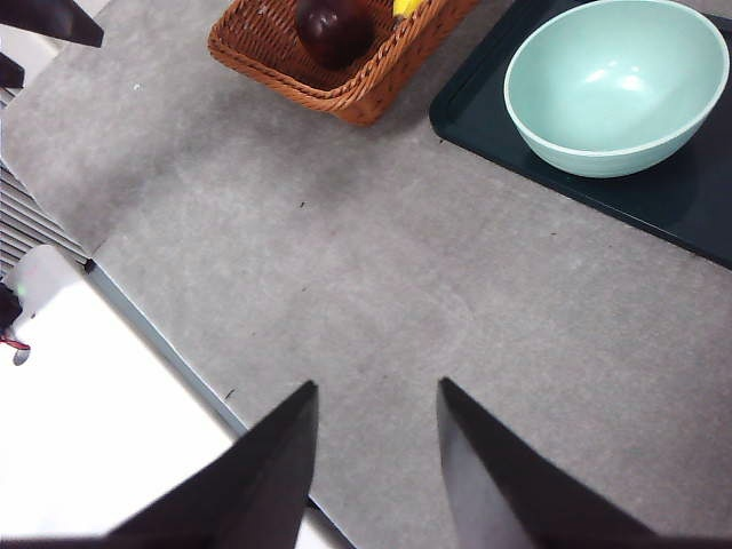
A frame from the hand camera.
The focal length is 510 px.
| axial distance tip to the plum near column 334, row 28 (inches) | 14.6 |
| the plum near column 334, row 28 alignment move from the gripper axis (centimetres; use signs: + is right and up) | -3.4, 10.6 |
